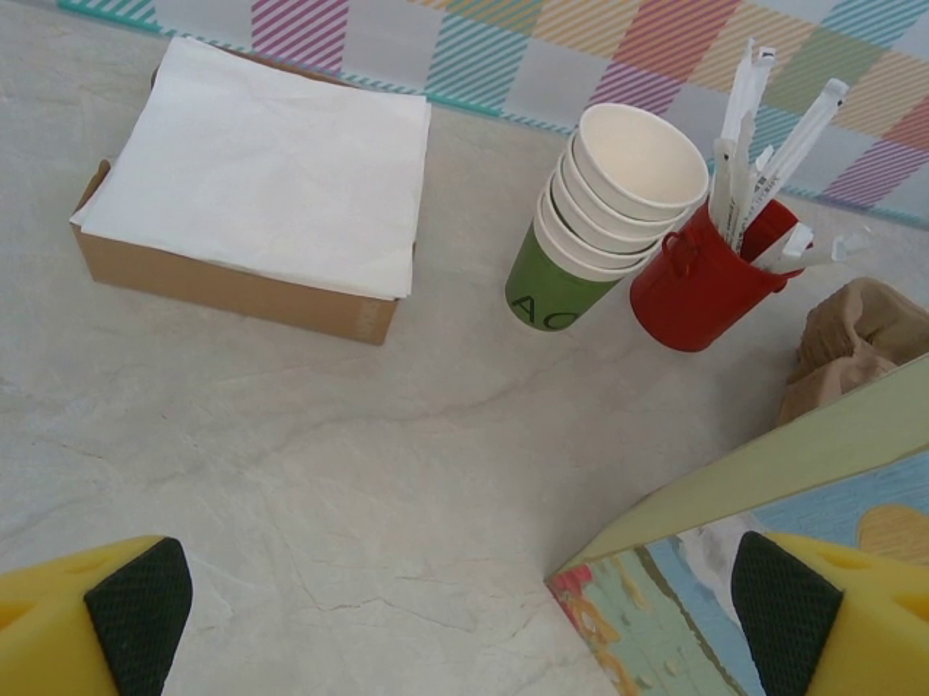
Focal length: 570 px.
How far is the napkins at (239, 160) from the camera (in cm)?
38.8
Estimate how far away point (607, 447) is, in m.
0.438
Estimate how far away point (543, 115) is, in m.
0.631
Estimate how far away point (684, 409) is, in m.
0.478
